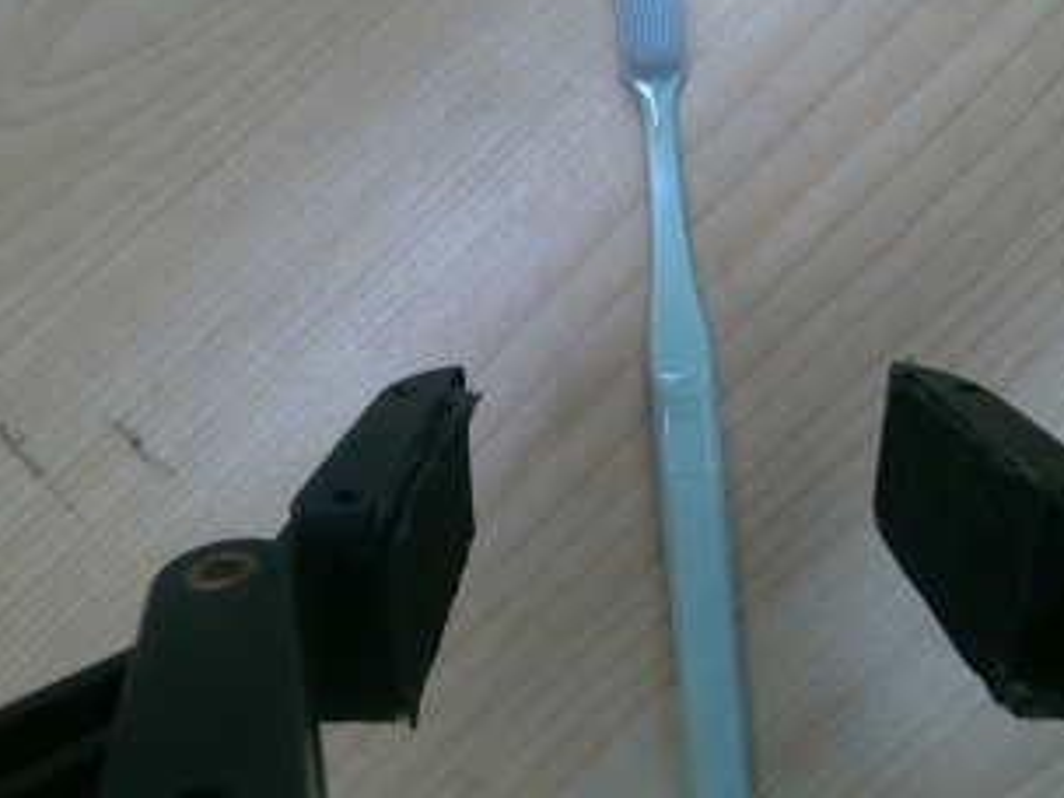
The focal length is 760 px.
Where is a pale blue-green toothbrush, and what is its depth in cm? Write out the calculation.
Location: (680, 397)
Edge pixels: (651, 380), (711, 375)
Span in the image = sqrt((711 - 651)^2 + (380 - 375)^2) = 60 px
True span ≈ 1.2 cm
Depth = focal length * true span / span in the image = 760 * 1.2 / 60 = 15.2 cm
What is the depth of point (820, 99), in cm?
14.4
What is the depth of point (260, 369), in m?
0.155
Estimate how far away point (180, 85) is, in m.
0.149
